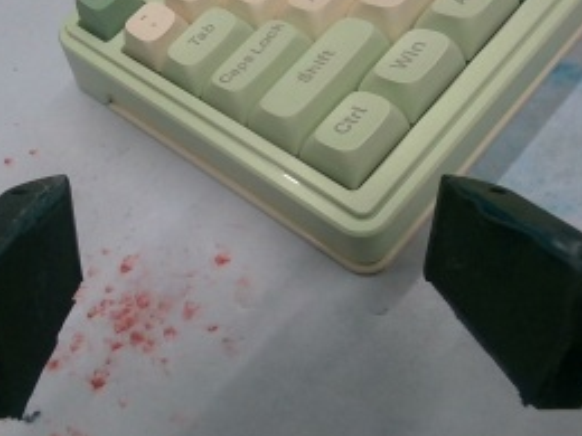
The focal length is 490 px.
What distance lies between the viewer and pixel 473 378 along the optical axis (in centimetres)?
11.5

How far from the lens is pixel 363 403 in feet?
0.383

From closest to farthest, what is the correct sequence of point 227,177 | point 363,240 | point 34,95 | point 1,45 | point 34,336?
point 34,336 → point 363,240 → point 227,177 → point 34,95 → point 1,45

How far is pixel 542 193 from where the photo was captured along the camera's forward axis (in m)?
0.133

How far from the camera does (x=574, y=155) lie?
137 millimetres

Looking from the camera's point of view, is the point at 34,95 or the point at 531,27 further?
the point at 34,95

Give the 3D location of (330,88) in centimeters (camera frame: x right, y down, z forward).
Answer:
(0.9, -3.3, 12.8)

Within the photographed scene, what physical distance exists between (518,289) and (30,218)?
0.083m

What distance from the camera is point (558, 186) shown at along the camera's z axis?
0.134m

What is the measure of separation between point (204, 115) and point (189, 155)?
2.6cm

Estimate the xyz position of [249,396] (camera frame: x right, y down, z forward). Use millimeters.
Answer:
(-11, 46, 122)

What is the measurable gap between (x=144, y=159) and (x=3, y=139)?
0.243 feet

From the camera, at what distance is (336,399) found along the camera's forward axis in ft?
0.387

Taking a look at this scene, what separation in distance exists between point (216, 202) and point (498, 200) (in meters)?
0.087

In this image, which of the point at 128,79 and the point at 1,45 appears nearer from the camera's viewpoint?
the point at 128,79

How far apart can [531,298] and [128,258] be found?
4.46 inches

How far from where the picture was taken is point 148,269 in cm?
14.7

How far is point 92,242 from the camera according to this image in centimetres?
15.7

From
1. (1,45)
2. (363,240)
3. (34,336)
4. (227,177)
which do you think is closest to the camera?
(34,336)

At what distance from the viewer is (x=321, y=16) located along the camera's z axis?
0.141m

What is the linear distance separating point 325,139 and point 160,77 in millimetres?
61

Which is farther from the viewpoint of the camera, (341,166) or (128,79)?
(128,79)

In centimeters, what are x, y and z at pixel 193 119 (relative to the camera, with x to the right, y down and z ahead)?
(-2.9, -2.9, 14.1)
